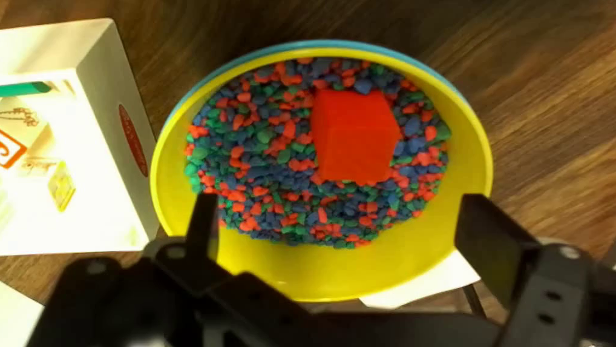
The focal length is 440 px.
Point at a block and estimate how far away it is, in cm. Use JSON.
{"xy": [356, 130], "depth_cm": 19.8}
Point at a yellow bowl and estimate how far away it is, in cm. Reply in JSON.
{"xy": [315, 272], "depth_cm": 30.3}
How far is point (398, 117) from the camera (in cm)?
22.9
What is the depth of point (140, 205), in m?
0.275
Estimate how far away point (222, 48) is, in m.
0.264
